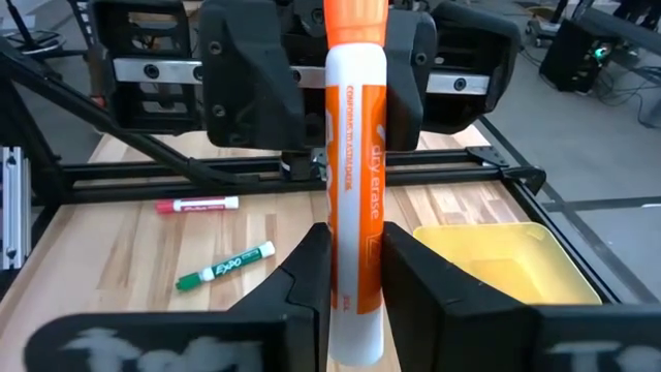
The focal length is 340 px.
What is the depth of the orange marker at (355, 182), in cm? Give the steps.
True size ≈ 1.7 cm
Opposite edges: (326, 182), (385, 182)
Size in pixels = 385 − 326 = 59 px
Depth = focal length × true size / size in pixels = 340 × 1.7 / 59 = 9.8 cm
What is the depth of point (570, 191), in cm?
192.0
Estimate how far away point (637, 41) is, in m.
2.545
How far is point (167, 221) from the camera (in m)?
0.492
